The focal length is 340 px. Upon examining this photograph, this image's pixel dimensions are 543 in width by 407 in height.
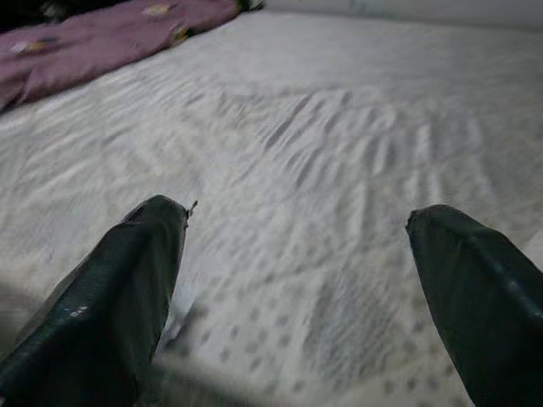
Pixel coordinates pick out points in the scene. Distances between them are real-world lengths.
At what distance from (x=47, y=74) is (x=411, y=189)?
0.686 m

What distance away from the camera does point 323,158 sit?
46.0cm

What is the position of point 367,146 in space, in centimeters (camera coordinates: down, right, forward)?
(-7.7, 13.6, 48.6)

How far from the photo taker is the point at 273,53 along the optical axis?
0.869 meters

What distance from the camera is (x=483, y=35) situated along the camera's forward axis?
1054 millimetres

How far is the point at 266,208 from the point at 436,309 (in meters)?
0.290

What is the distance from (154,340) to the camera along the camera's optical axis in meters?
0.078

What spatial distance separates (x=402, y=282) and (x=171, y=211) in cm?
25.0

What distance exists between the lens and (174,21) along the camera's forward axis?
1.061 meters

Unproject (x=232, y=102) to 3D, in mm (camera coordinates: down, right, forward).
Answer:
(-177, -68, 615)

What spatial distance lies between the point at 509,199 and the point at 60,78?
2.541 ft

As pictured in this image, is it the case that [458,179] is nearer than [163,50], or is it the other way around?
[458,179]

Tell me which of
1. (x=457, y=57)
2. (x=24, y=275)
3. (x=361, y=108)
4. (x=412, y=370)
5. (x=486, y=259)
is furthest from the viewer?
(x=457, y=57)

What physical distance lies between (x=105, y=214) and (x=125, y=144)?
16.1 centimetres

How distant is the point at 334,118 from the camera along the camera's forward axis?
562 mm

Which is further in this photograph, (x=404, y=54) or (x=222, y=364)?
(x=404, y=54)

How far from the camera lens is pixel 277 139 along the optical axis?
50.3 centimetres

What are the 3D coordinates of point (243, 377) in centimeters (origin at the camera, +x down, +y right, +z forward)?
(11.8, -1.8, 23.0)

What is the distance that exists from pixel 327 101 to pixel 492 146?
26.9cm

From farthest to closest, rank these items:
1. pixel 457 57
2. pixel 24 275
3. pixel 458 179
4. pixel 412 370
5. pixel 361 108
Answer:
pixel 457 57 → pixel 361 108 → pixel 458 179 → pixel 24 275 → pixel 412 370

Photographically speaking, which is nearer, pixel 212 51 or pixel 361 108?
pixel 361 108

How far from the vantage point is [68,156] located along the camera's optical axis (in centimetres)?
46.9

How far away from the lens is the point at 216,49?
2.952ft
